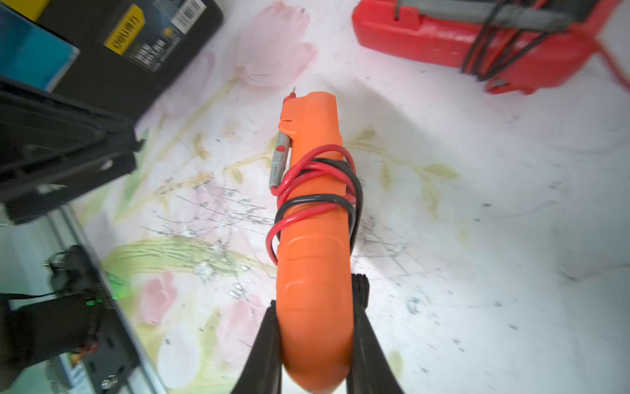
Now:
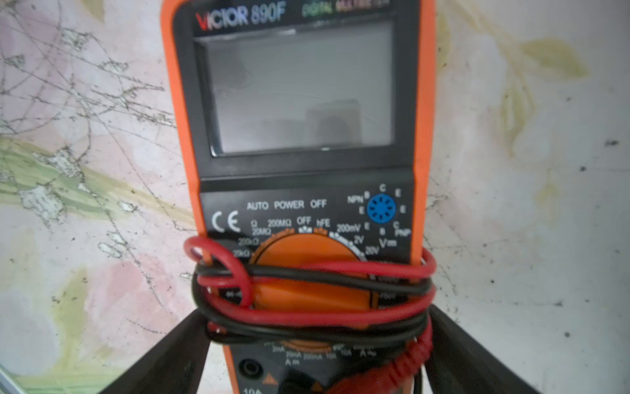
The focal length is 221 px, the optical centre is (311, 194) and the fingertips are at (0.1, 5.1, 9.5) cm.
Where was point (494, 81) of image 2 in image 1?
[416, 184]
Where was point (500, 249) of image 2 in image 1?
[447, 271]
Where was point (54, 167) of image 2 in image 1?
[212, 250]
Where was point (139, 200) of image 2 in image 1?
[251, 263]
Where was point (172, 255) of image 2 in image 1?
[266, 294]
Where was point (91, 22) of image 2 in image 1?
[236, 185]
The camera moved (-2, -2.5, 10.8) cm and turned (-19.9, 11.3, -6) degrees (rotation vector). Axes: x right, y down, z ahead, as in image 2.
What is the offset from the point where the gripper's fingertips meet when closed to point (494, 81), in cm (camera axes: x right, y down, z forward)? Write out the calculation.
In image 1: (416, 184)
Lens distortion: small
With the camera's turn undone = (416, 184) rotated by (19.9, -11.3, 6) degrees = (376, 115)
Shift in x = 376 − 494 = -118 px
Pixels from centre = 376 − 311 = 65 px
Depth = (focal length × move right − pixels from centre × move ahead) / shift = (221 × (-2) − 65 × 10.8) / (-118) = (-442 − 702) / (-118) = -1144 / (-118) = 9.7 cm
Right of the camera ≈ 8.0 cm
Down from the camera ≈ -4.6 cm
From the fingertips = (right, down, depth) − fingertips = (8.0, -4.6, 9.7) − (0.1, 5.1, 9.5) = (7.9, -9.7, 0.2) cm
Between the fingers? no
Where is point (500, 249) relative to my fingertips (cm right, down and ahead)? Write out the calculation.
In image 1: (447, 271)
Lens distortion: small
With the camera's turn undone = (447, 271) rotated by (19.9, -11.3, 6) degrees = (383, 198)
Shift in x = 383 − 500 = -117 px
Pixels from centre = 383 − 311 = 72 px
Depth = (focal length × move right − pixels from centre × move ahead) / shift = (221 × (-2) − 72 × 10.8) / (-117) = (-442 − 777.6) / (-117) = -1219.6 / (-117) = 10.4 cm
Right of the camera ≈ 8.9 cm
Down from the camera ≈ 2.4 cm
From the fingertips = (right, down, depth) − fingertips = (8.9, 2.4, 10.4) − (0.1, 5.1, 9.5) = (8.8, -2.7, 0.9) cm
Between the fingers? no
